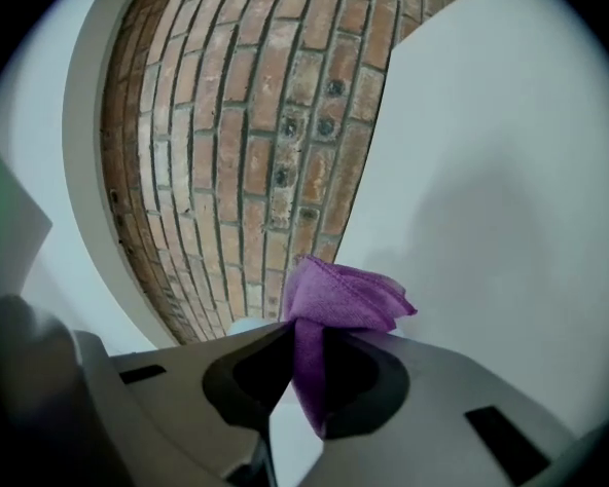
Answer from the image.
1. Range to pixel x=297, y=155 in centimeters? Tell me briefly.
27.2 cm from the camera.
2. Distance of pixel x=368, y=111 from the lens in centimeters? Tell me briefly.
22.6 cm from the camera.
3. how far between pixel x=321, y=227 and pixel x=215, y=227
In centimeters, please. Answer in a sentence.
That's roughly 25.3 cm.
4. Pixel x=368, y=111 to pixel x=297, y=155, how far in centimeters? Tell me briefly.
Roughly 16.1 cm.
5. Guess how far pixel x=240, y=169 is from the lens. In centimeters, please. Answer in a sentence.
That's 28.2 cm.
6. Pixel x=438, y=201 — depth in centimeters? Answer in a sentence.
Pixel x=438, y=201 sits about 12.6 cm away.
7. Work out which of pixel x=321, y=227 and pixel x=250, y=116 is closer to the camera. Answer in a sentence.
Pixel x=250, y=116 is the nearer one.
